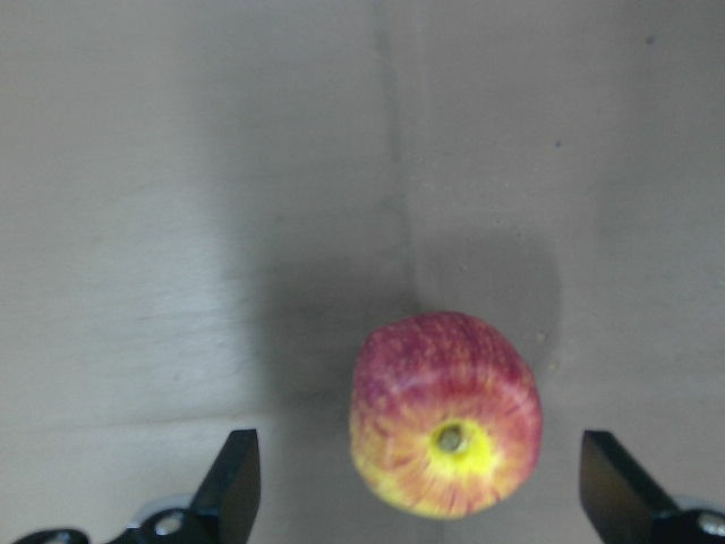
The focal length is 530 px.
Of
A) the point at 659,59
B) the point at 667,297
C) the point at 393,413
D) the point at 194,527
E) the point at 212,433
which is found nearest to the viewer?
the point at 194,527

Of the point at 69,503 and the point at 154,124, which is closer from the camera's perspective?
the point at 154,124

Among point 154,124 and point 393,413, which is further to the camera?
point 154,124

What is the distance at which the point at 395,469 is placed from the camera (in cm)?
16.7

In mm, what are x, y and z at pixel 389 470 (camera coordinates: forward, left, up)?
(168, -5, -63)

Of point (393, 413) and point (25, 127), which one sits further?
point (25, 127)

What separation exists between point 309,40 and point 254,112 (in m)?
0.03

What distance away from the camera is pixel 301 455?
0.777 feet

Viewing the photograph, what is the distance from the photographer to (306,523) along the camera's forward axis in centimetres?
24.4

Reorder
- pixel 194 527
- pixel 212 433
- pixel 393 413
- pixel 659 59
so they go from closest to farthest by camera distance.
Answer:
pixel 194 527 < pixel 393 413 < pixel 659 59 < pixel 212 433

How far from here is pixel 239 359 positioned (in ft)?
0.75

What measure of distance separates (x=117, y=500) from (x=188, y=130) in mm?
175

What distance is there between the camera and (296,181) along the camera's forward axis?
0.21 metres

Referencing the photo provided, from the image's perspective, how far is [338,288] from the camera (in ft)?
0.72

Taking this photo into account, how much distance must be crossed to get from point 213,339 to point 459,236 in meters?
0.11

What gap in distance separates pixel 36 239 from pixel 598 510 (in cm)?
22.9

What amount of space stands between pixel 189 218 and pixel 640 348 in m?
0.19

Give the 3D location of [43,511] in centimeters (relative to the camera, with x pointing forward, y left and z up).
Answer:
(25.2, 15.8, -11.5)

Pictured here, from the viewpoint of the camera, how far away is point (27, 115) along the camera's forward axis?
21.1 centimetres

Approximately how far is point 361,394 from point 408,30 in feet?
0.43

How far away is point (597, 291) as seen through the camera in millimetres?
213

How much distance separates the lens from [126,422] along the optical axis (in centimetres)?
23.9

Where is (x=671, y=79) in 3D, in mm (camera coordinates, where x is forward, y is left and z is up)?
(194, -110, 71)
